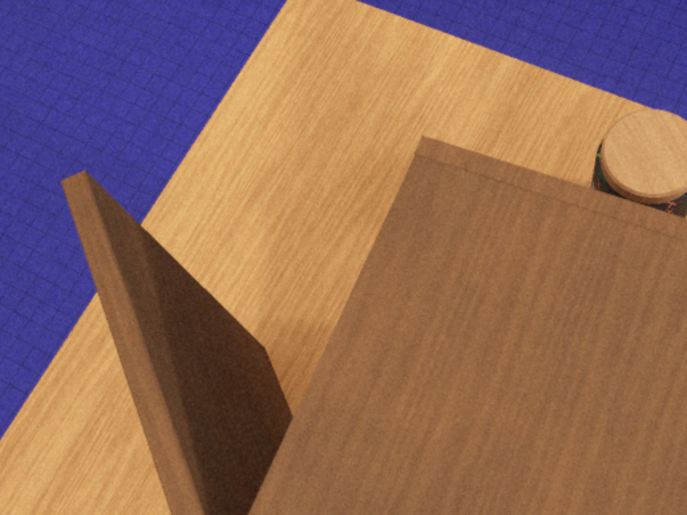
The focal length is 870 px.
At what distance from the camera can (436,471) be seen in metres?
0.38

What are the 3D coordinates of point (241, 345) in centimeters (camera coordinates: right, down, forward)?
(-7.8, 6.8, 67.9)

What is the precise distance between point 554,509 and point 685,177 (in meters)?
0.34

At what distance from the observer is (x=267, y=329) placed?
80.0 cm

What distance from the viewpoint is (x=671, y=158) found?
2.065 feet

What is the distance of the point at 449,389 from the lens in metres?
0.39

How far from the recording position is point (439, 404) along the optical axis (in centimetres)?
39.1

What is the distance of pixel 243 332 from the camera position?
28.30 inches

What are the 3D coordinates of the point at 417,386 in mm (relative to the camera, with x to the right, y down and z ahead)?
(34, 59, 396)

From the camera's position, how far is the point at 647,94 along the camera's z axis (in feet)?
4.89

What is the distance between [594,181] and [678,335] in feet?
1.02

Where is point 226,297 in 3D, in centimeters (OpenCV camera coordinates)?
(-10.8, 3.8, 82.0)

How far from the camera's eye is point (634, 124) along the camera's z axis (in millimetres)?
645

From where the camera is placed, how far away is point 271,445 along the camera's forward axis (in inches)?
24.16
